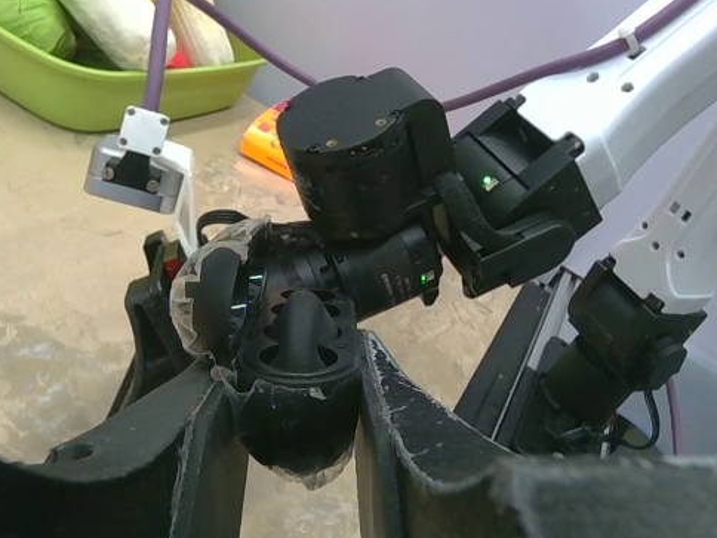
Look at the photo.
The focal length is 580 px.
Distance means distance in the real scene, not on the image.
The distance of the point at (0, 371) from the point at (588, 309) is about forty-two centimetres.
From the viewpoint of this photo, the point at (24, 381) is thirty-four centimetres away.
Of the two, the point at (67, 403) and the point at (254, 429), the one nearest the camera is the point at (254, 429).
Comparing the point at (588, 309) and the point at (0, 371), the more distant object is the point at (588, 309).
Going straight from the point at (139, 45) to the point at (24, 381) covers thirty-five centimetres.
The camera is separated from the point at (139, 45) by fifty-four centimetres.
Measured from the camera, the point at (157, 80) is twenty-four centimetres away.
